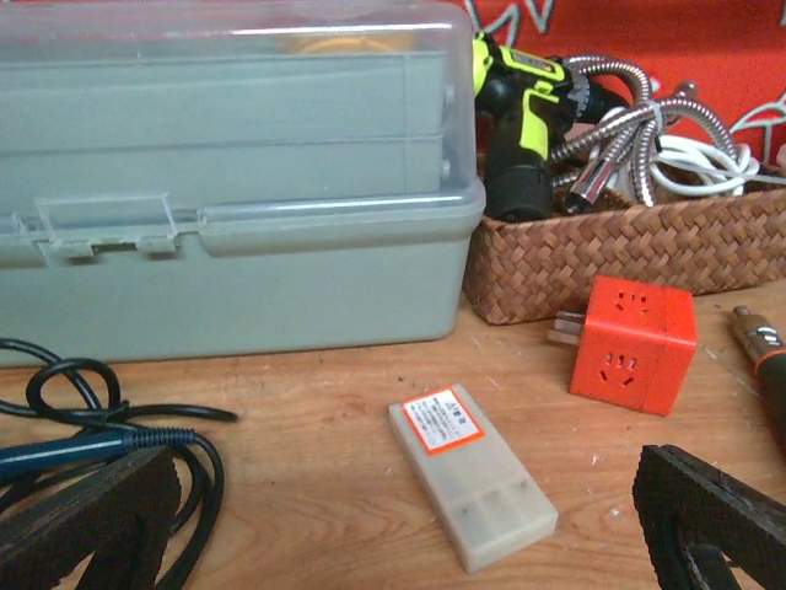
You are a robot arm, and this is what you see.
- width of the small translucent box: 5.0 cm.
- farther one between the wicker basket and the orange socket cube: The wicker basket.
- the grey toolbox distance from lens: 27.0 cm.
